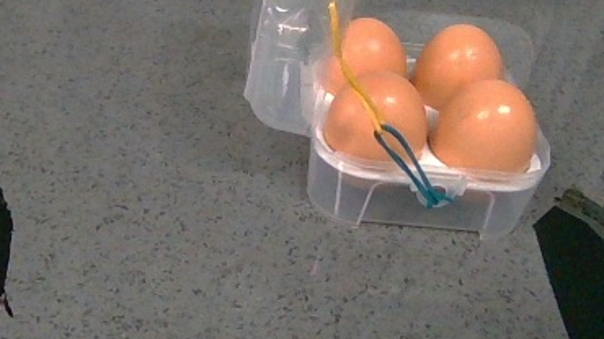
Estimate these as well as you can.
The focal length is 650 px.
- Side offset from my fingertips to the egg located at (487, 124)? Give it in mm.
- Probably 103 mm right.
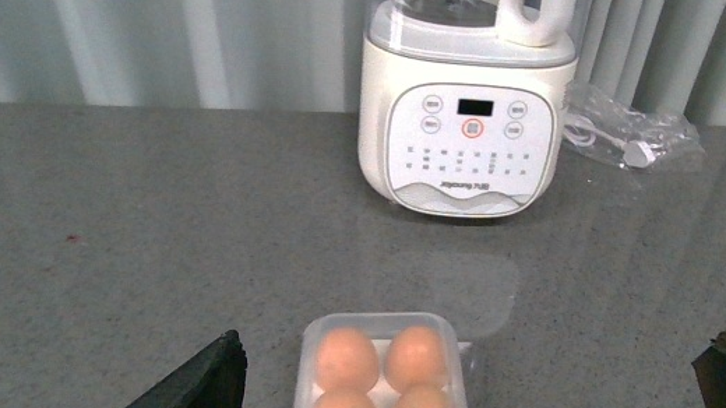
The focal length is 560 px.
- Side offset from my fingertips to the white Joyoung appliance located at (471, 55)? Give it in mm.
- Probably 34 mm right.
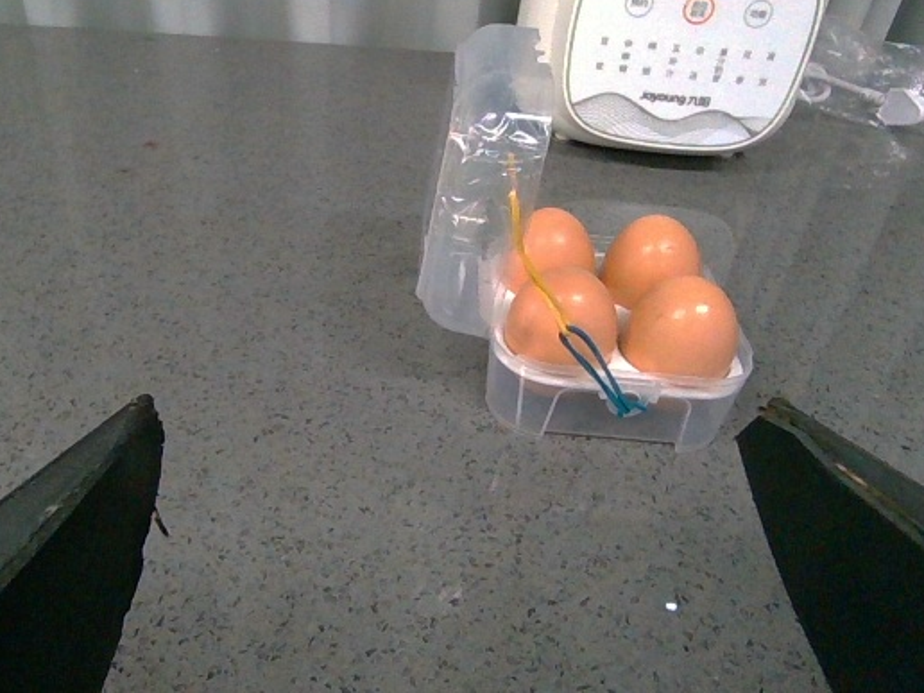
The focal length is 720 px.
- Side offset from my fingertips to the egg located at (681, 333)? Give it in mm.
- Probably 101 mm right.
